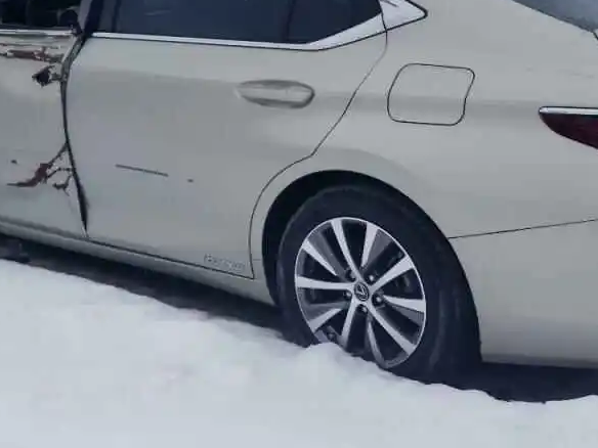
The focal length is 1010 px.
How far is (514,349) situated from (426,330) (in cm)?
28

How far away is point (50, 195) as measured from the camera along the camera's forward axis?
4.12 metres

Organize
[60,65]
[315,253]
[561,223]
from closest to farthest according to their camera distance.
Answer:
[561,223], [315,253], [60,65]

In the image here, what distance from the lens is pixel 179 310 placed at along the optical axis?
392 cm

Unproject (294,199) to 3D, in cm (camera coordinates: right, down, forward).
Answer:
(-1, -8, 343)

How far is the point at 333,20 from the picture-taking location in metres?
3.31

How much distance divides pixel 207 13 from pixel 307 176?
30.5 inches

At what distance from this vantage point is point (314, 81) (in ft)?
10.7

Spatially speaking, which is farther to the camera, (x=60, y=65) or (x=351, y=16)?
(x=60, y=65)

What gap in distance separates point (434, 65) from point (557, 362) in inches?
38.5

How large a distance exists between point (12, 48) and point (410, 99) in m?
1.89

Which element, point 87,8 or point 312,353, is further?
point 87,8

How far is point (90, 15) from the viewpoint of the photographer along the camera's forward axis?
3966mm

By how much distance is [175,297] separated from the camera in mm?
4128

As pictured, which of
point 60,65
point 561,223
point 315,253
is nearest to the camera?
point 561,223

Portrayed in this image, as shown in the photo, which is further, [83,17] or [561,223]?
[83,17]

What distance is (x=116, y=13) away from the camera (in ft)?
12.8

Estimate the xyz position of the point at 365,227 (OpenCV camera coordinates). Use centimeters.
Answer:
(21, 1, 323)

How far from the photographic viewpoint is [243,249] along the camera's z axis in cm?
359

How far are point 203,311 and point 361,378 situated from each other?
94 centimetres

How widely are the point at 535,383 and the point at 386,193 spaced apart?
85 cm

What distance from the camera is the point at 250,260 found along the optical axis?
11.8ft

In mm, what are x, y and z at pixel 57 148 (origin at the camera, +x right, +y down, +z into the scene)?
(-948, -298, 4033)
